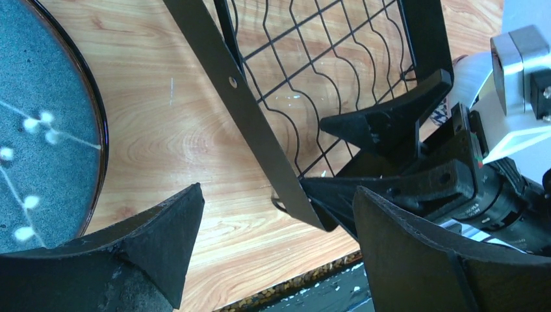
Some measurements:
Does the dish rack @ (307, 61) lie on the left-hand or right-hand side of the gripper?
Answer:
right
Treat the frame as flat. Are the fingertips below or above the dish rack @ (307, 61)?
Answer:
below
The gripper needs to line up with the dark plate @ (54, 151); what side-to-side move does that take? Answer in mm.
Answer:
123 left
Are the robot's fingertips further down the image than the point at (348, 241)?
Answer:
no
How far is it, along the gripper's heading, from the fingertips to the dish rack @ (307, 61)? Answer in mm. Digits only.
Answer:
198
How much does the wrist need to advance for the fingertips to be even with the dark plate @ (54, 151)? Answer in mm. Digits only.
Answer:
18
